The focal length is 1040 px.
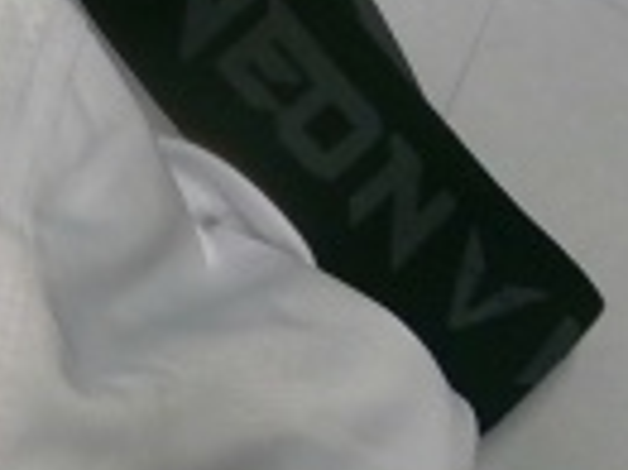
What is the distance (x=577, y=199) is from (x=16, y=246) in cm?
13.5

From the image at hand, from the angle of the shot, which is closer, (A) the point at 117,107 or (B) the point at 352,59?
(A) the point at 117,107

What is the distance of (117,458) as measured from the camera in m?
0.111

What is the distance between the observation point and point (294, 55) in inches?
7.05

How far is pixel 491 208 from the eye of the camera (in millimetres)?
191

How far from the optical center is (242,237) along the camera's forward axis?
0.181 meters

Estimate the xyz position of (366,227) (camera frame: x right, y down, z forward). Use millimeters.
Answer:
(8, -1, 184)

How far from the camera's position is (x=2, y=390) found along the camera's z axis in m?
0.109

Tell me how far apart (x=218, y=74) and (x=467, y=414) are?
2.70 inches

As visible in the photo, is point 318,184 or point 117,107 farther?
point 318,184

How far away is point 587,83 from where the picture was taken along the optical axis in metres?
0.232

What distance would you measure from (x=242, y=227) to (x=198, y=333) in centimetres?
4.8

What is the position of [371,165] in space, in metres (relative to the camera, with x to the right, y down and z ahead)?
(0.009, -0.012, 0.183)

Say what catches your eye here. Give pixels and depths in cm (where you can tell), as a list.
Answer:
- waistband [314,146]: 18.1 cm
- white mesh [74,434]

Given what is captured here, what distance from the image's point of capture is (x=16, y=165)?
12.9 centimetres

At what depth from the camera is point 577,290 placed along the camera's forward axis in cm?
19.3

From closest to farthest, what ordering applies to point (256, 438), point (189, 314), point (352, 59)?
1. point (256, 438)
2. point (189, 314)
3. point (352, 59)

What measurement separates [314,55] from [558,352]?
0.218ft
